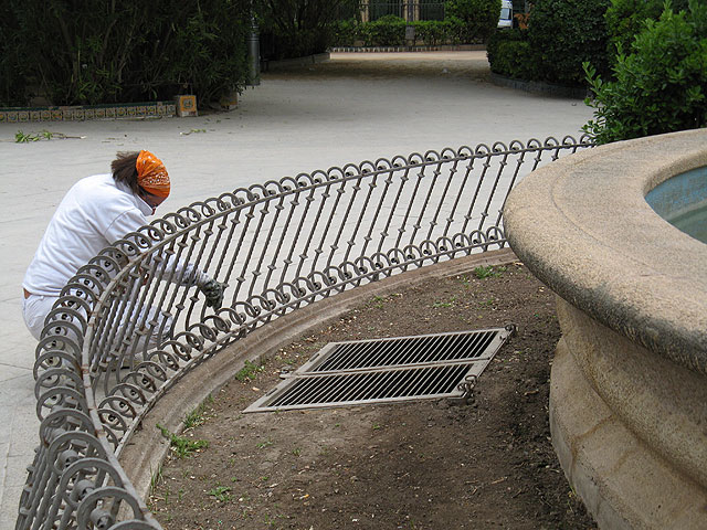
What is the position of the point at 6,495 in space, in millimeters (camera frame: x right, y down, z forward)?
(-1449, 961, 3498)

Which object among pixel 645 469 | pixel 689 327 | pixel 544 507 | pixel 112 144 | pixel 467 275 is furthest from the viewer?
pixel 112 144

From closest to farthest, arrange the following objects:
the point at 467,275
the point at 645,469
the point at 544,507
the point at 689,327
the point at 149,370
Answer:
the point at 689,327 < the point at 645,469 < the point at 544,507 < the point at 149,370 < the point at 467,275

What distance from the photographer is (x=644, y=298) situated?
2156 mm

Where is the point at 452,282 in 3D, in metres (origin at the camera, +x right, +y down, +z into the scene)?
(0.71, 0.12, 6.02)

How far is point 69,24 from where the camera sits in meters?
15.1

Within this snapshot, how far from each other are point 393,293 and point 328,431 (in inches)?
80.6

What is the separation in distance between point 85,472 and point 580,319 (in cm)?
164

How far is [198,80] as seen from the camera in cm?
1706

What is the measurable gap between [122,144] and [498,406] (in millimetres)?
10781

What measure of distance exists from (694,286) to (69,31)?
15.0 meters

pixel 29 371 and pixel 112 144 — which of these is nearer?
pixel 29 371

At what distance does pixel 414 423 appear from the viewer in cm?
387

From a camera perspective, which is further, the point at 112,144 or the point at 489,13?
the point at 489,13

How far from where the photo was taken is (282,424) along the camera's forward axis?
402 centimetres

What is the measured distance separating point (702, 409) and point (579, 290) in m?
0.44

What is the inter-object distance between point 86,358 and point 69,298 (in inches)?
22.7

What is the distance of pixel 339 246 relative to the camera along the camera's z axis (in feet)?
24.1

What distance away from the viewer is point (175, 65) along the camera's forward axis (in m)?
16.2

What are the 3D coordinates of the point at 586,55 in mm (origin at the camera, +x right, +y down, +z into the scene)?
(5070, -4564, 18281)

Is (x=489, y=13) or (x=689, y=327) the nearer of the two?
(x=689, y=327)

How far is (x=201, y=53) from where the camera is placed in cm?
1622

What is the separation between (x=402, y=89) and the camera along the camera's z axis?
2188 cm
